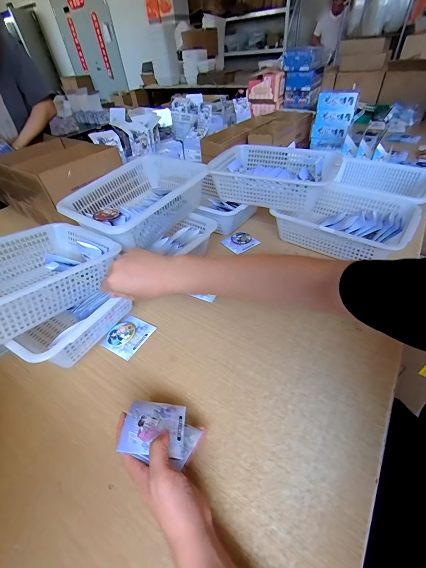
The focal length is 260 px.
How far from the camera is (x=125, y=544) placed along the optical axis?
13.24 inches

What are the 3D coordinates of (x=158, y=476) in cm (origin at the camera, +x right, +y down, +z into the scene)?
(-6.3, 22.4, 30.2)

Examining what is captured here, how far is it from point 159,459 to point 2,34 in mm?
1470

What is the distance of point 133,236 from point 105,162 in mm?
418

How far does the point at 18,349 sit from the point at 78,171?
57.2 cm

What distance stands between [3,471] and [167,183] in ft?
2.415

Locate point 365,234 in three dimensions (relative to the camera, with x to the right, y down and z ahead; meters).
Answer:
(0.433, -0.141, 0.737)

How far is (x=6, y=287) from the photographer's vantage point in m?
0.579

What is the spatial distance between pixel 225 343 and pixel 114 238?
0.336 meters

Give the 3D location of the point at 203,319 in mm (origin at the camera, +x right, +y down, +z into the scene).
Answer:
(-22, 80, 588)

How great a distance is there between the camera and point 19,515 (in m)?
0.362

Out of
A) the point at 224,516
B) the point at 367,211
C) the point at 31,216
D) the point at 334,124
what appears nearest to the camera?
the point at 224,516

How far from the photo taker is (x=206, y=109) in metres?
1.474

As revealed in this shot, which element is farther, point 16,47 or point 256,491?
point 16,47

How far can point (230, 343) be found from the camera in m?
0.537

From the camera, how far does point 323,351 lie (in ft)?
1.693

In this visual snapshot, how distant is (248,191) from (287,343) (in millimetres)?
408

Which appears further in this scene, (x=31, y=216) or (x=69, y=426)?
(x=31, y=216)

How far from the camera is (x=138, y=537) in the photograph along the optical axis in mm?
341

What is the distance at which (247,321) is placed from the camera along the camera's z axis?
1.867ft

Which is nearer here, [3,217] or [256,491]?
[256,491]

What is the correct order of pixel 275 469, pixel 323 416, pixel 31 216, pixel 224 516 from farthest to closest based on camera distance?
pixel 31 216
pixel 323 416
pixel 275 469
pixel 224 516

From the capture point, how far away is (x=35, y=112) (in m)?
1.089
